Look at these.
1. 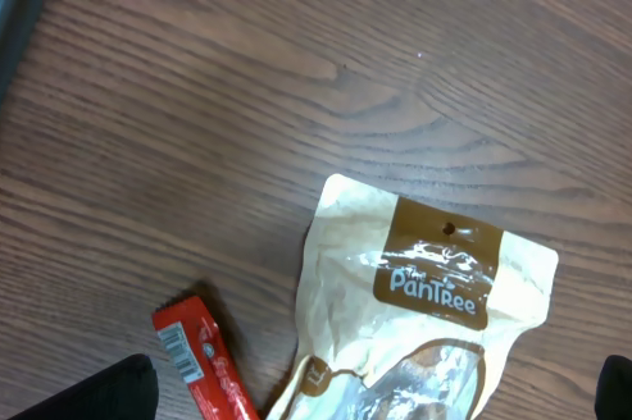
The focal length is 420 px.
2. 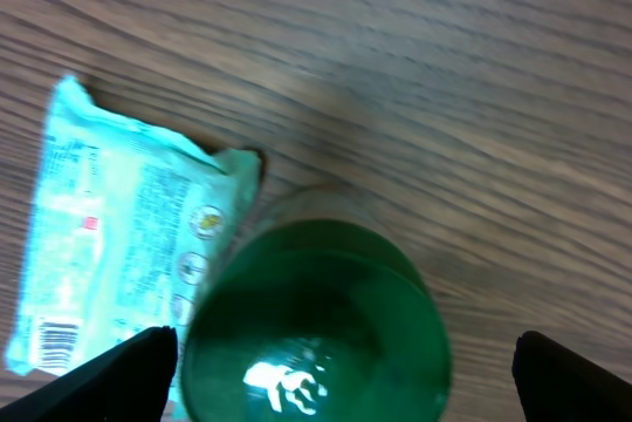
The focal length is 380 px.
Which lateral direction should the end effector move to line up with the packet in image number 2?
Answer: left
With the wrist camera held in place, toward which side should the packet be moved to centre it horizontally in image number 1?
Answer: left
